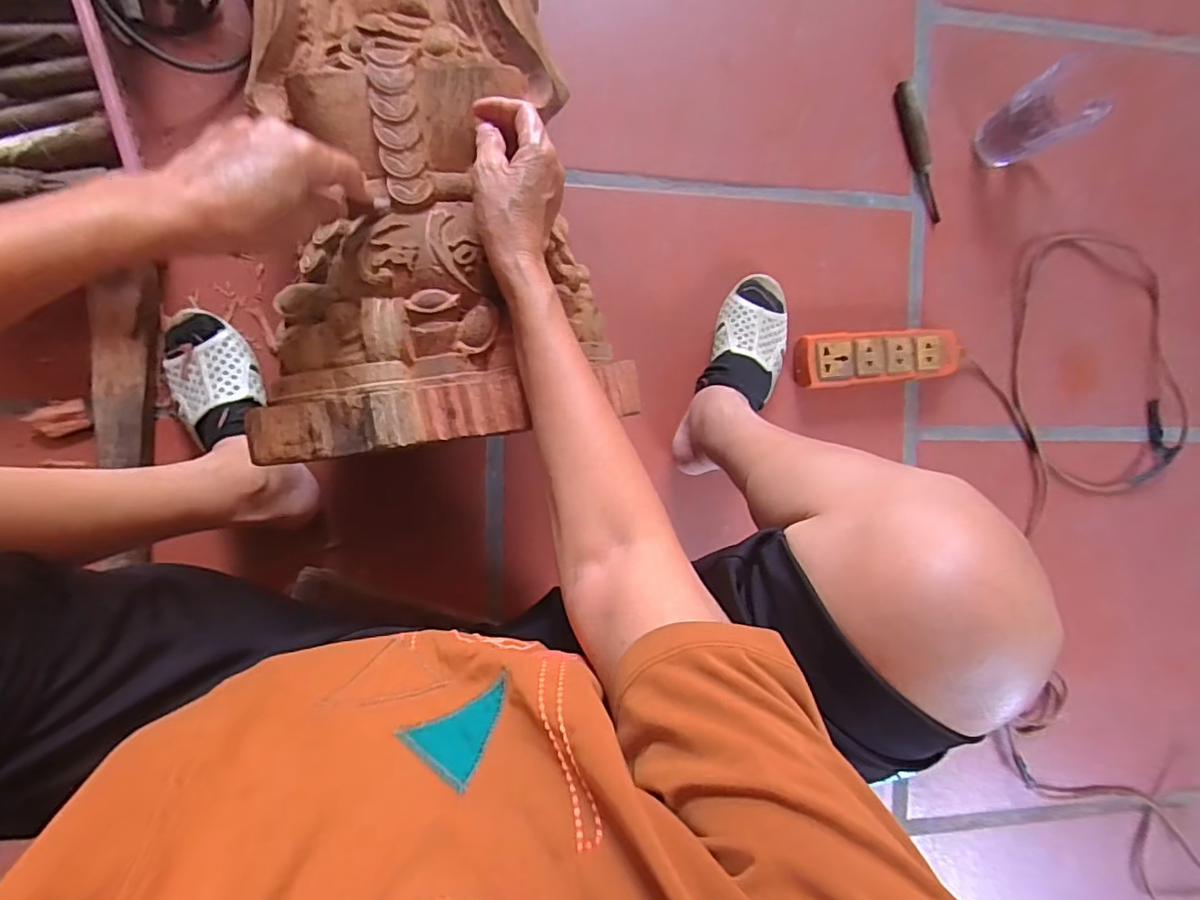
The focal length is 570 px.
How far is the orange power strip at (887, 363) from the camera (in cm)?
69.0
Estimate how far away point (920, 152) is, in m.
0.698
